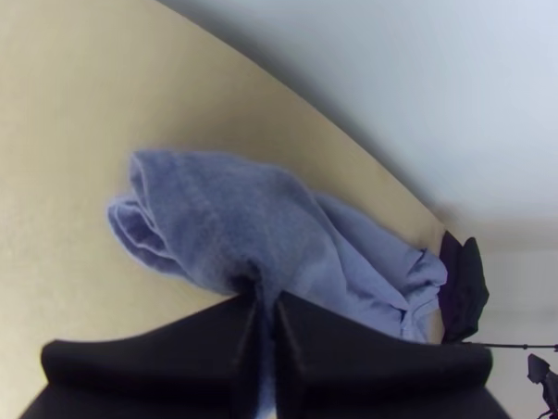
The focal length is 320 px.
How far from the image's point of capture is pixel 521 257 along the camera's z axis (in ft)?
5.476

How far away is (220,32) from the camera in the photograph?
369 mm

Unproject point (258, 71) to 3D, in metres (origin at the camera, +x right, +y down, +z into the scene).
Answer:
(-0.018, -0.128, 0.278)

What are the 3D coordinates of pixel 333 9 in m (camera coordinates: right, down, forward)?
(0.066, -0.234, 0.319)

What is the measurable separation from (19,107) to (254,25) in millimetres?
309

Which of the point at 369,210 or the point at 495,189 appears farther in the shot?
the point at 495,189

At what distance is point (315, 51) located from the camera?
15.55 inches

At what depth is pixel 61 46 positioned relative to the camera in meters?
0.144

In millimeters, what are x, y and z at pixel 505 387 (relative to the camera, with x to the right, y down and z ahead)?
(1523, 1163, 1467)

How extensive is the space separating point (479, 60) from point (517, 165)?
0.412 meters

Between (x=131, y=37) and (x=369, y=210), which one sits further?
(x=369, y=210)

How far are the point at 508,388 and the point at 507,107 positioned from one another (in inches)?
80.28

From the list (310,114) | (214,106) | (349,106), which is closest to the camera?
(214,106)

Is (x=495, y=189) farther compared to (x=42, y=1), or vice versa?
(x=495, y=189)

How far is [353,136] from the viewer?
0.613m

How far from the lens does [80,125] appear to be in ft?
0.514

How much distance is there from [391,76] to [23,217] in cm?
46.8

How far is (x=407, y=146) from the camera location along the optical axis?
62.7 centimetres

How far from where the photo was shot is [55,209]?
0.144 m

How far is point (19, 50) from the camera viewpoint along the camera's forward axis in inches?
4.85

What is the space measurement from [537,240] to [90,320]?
6.414 feet

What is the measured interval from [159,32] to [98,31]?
0.049 m

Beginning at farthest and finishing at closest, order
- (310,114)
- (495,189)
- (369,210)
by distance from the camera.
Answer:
(495,189)
(369,210)
(310,114)
